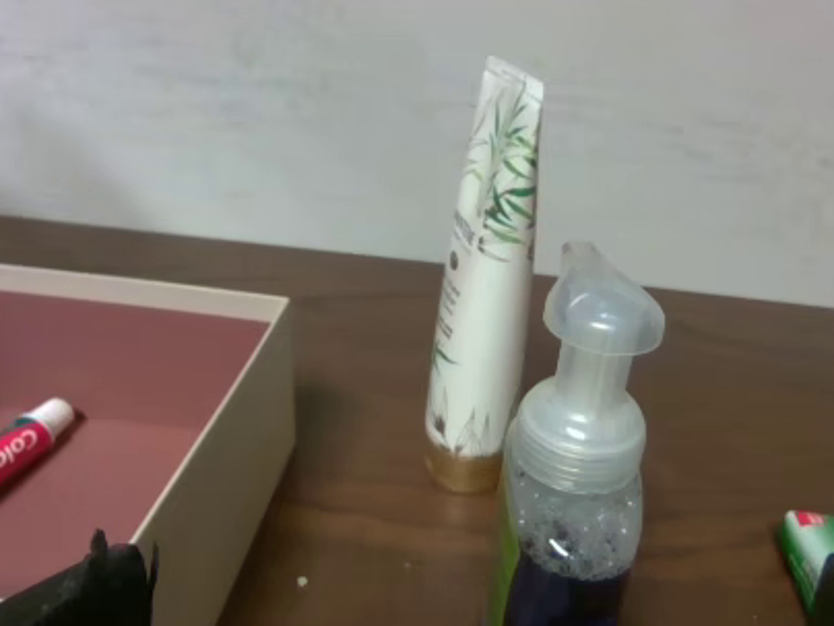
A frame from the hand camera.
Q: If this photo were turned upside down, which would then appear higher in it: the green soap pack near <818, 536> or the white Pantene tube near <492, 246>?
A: the green soap pack
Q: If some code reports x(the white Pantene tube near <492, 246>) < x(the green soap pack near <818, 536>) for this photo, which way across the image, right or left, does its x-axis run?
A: right
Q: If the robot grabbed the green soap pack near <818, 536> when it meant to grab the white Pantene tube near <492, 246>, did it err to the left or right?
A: right
